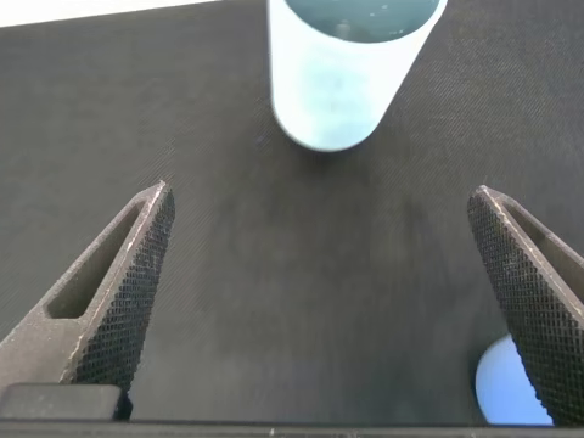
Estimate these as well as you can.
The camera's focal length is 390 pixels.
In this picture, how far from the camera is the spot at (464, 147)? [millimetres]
243 mm
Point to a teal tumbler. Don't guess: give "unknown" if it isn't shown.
(347, 73)
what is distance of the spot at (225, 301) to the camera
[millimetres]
212 mm
